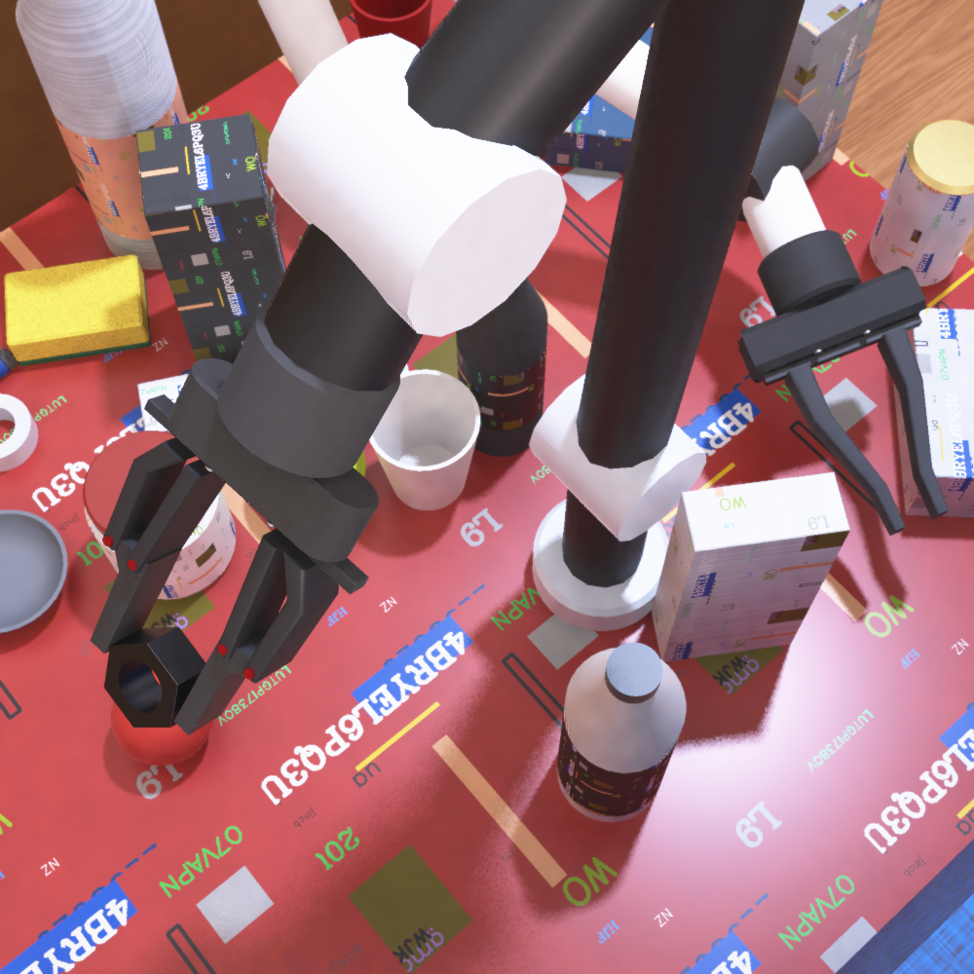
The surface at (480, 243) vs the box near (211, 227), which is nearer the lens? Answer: The surface at (480, 243)
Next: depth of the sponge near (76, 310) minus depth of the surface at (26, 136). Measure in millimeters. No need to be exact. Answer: -315 millimetres
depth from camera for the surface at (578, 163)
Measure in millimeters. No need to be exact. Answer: 1166 millimetres
